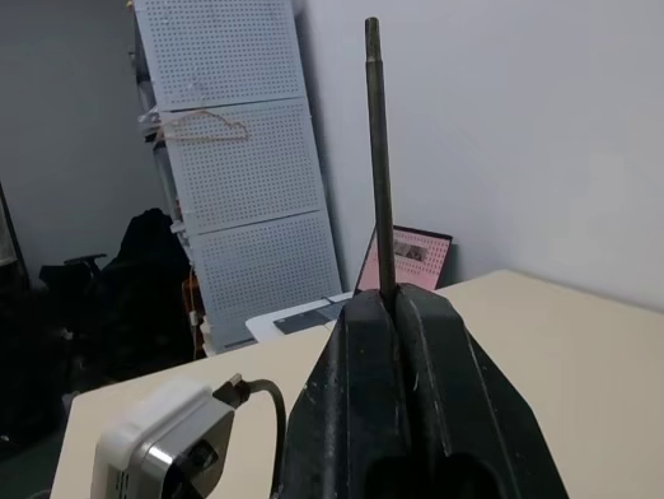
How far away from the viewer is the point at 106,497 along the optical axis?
18.5cm

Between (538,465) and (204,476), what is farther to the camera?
(204,476)

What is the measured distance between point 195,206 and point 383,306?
141.3 centimetres

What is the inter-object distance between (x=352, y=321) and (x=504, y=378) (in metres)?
0.02

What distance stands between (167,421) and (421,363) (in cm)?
15.3

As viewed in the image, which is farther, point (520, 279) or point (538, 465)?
point (520, 279)

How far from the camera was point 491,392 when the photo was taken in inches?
2.58

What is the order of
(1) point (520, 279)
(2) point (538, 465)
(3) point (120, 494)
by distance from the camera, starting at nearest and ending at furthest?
(2) point (538, 465)
(3) point (120, 494)
(1) point (520, 279)

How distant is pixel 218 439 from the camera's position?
202 millimetres

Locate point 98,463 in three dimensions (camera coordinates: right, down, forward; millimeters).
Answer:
(-86, 79, 183)

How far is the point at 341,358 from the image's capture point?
0.07 m

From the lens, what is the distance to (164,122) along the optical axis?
138.0 centimetres

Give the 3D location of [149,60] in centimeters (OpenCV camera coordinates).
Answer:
(-48.3, -50.2, 134.3)

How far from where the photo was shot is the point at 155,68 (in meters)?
1.35

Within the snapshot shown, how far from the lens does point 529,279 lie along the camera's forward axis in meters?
0.86

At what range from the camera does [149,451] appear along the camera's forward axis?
180 mm

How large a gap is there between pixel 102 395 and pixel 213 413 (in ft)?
1.79

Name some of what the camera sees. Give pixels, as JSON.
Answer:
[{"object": "pegboard", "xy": [237, 144]}]
